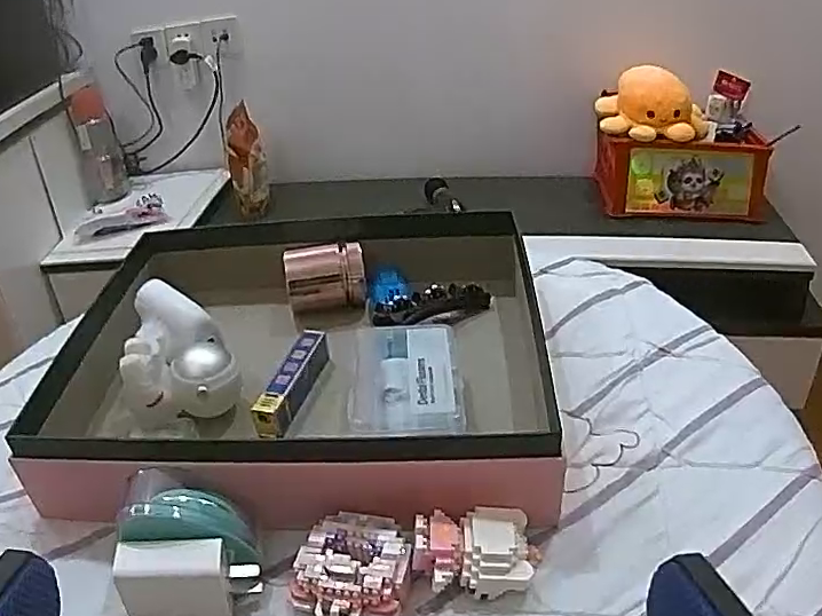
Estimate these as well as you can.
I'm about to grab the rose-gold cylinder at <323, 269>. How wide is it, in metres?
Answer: Around 0.054 metres, I'd say.
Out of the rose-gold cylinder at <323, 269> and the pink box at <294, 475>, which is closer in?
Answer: The pink box is closer.
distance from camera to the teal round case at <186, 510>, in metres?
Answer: It's roughly 0.306 metres from the lens.
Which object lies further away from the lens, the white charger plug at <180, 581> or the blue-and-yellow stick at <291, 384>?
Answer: The blue-and-yellow stick.
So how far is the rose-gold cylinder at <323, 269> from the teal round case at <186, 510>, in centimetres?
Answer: About 21.8 centimetres, straight-line.
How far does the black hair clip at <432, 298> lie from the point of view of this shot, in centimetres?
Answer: The camera is 46.1 centimetres from the black hair clip at <432, 298>.
